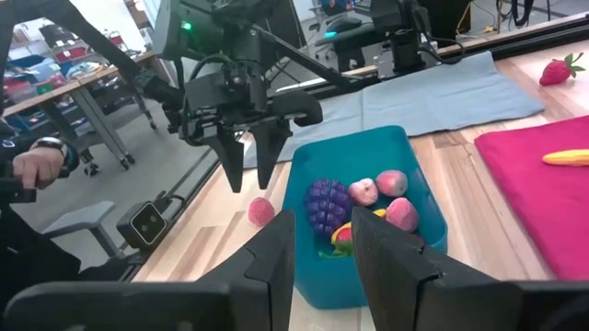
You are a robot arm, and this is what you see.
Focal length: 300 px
**Question:** From the camera's angle, does the strawberry near <559, 70> head right if it's pushed away from the produce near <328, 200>?
A: no
B: yes
**Answer:** B

**Question:** After img = np.flipud(img), which side of the strawberry near <559, 70> is the produce on, right or left?
A: right
B: left
**Answer:** B

